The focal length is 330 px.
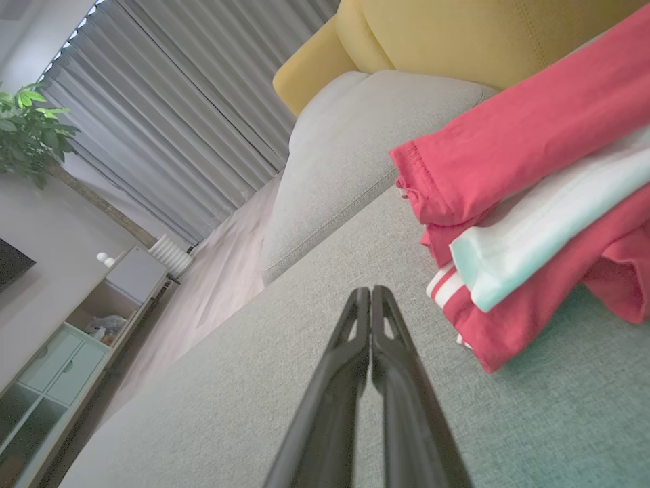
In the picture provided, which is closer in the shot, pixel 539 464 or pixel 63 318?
pixel 539 464

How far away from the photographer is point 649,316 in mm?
107

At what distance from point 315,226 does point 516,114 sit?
0.459 meters

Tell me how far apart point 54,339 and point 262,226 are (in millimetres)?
1390

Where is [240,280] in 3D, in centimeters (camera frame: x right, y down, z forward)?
(-46.5, 20.9, 192.2)

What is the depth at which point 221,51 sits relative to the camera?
130.28 inches

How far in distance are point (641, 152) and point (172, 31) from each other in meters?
3.921

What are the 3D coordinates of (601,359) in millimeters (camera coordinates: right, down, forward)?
(112, 46, 117)

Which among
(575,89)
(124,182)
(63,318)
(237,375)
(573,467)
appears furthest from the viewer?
(124,182)

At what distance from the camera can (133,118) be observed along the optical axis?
3.558 metres

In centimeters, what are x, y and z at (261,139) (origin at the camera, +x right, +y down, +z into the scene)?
(-64.6, -107.2, 363.4)

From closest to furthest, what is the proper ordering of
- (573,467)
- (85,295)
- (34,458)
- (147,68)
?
1. (573,467)
2. (34,458)
3. (85,295)
4. (147,68)

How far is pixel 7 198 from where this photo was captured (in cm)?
279.0

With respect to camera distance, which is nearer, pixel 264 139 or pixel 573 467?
pixel 573 467

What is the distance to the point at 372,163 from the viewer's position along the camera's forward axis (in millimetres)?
589

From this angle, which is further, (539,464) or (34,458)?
(34,458)

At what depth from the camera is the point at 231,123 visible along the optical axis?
140.68 inches

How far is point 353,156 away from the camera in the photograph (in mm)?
650

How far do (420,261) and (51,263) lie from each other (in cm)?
327.5

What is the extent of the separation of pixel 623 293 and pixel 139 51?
13.311ft

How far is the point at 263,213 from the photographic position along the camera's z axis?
281.2 centimetres

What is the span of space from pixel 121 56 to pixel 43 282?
2.119m

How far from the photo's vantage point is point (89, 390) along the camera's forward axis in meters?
1.988
